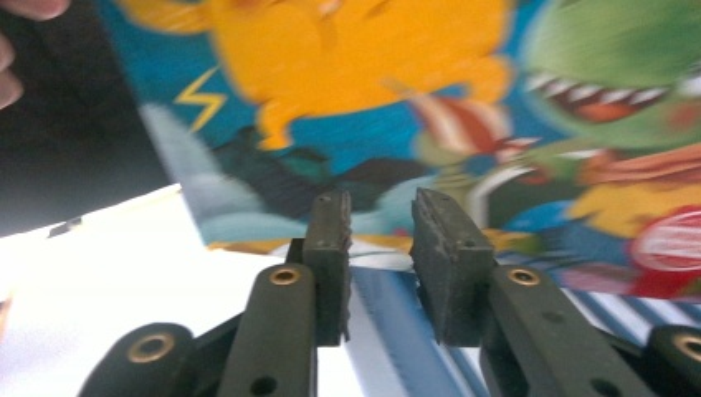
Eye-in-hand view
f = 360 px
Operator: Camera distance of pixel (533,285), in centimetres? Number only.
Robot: 6.6
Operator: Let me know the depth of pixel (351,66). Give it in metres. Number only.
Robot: 0.107
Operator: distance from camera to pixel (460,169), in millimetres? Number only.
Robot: 125
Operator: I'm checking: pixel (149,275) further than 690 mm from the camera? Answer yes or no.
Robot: No.
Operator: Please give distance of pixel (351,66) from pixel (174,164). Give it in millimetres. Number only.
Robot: 81
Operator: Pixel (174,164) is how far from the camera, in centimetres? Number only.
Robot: 14.1
